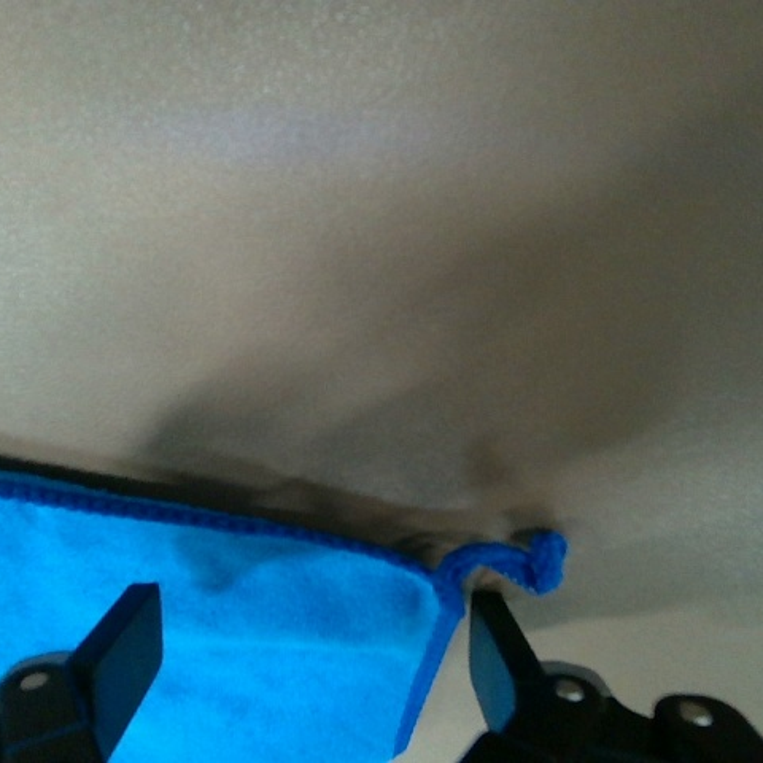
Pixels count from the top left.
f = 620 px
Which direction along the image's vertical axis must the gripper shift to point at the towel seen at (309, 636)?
down
